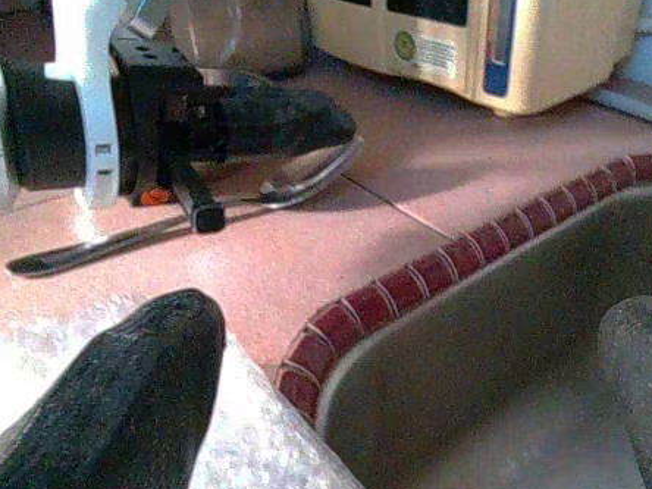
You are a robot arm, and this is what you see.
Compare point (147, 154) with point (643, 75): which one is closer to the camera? Point (147, 154).
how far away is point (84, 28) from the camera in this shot About 20.2 cm.
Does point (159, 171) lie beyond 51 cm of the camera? No.
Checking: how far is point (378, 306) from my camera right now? About 26.0 cm.
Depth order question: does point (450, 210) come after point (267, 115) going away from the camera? Yes.
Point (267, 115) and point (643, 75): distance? About 33.4 cm.
